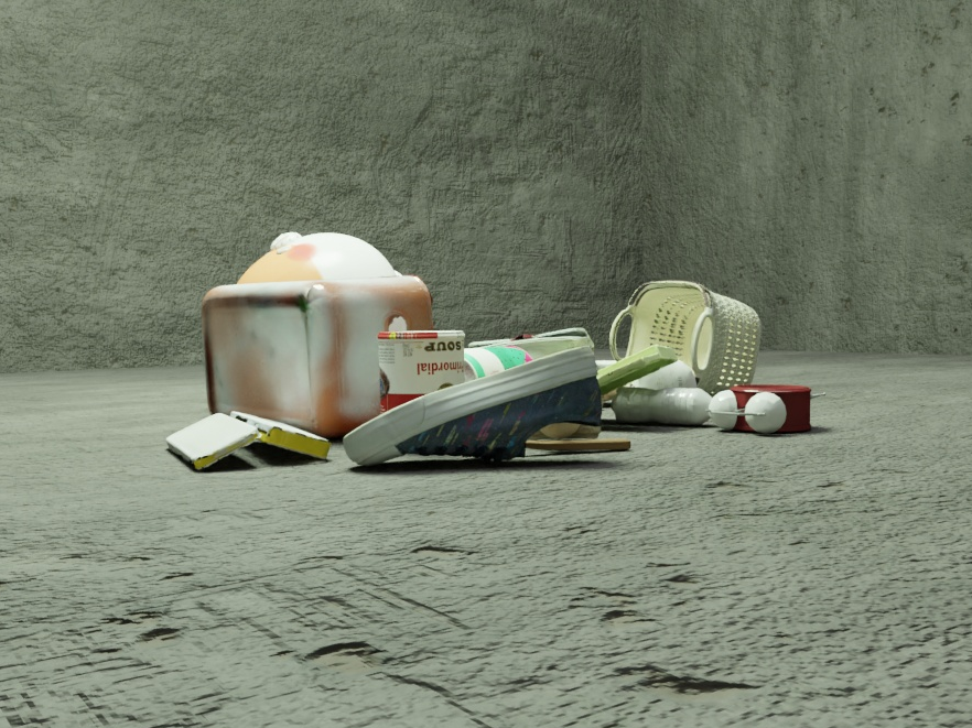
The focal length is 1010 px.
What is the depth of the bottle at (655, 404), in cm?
119.5
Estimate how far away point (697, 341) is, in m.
1.502
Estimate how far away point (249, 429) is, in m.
0.965
